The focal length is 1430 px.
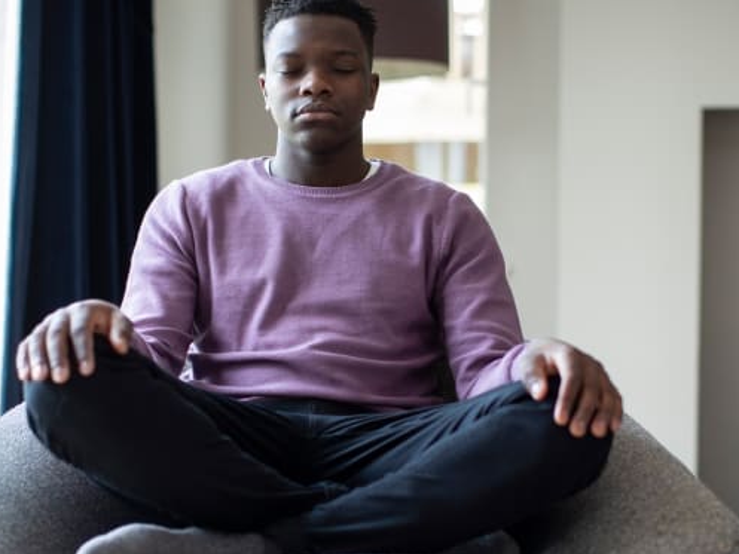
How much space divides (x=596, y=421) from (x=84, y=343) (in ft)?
1.85

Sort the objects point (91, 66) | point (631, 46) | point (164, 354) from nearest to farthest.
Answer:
1. point (164, 354)
2. point (91, 66)
3. point (631, 46)

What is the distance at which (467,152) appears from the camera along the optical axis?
15.0ft

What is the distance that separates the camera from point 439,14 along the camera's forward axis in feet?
11.6

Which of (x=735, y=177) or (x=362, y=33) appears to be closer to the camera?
(x=362, y=33)

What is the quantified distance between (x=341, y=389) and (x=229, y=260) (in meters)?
0.27

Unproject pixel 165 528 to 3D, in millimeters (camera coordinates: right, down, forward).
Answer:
(-241, 297, 1702)

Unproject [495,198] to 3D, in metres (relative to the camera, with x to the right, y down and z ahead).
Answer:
(0.39, -0.24, 4.43)

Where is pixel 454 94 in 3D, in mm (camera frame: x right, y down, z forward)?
(270, -583, 4551)

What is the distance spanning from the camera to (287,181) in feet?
7.30

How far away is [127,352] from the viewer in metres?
1.59

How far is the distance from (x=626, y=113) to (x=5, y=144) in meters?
1.85

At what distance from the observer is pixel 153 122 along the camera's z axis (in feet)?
12.7

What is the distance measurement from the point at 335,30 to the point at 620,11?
216 cm

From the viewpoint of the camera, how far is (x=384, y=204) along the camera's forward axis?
2179mm

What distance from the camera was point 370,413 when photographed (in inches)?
77.8

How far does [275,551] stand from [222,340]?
506 mm

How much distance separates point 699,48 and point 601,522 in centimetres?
271

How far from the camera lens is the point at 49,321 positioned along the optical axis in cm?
160

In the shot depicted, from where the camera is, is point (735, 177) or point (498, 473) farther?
point (735, 177)

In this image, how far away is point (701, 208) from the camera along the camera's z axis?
167 inches

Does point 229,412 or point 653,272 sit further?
point 653,272

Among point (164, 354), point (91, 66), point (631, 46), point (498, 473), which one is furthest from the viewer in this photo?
point (631, 46)
